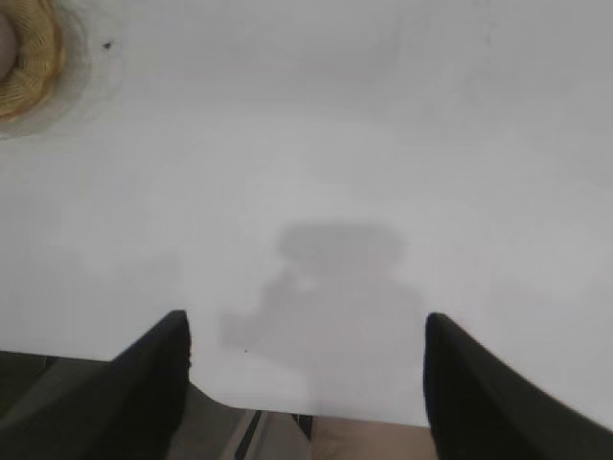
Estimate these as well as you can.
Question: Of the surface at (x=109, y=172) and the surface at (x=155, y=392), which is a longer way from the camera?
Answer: the surface at (x=109, y=172)

